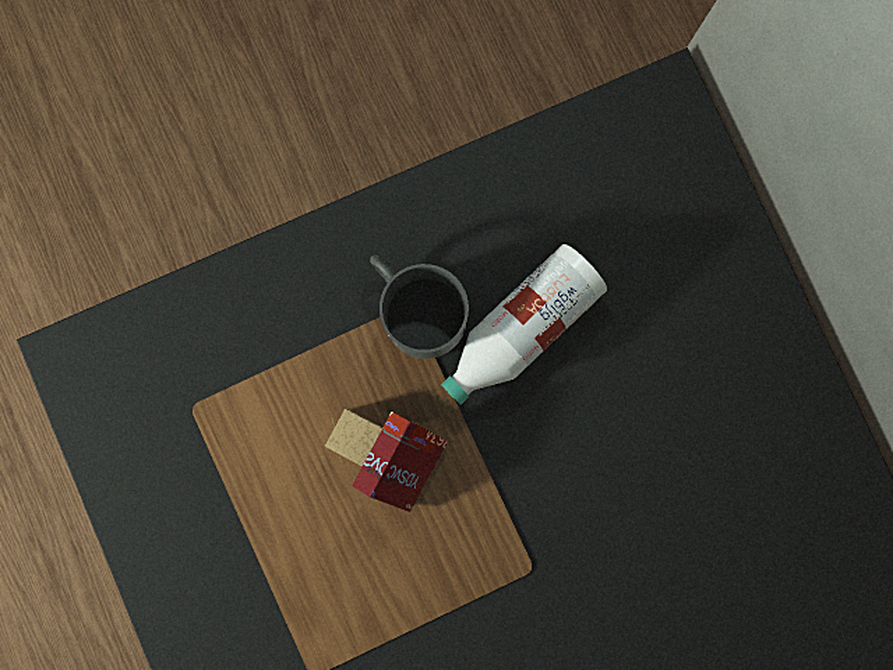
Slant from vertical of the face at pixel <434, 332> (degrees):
90 degrees
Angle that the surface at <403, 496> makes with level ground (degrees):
56 degrees
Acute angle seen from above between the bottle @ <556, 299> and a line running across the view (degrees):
43 degrees
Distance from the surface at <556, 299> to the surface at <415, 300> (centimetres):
16.1 centimeters
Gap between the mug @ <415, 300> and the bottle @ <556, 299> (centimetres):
0.6 centimeters
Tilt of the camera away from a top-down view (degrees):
5 degrees
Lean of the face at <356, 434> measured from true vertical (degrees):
90 degrees
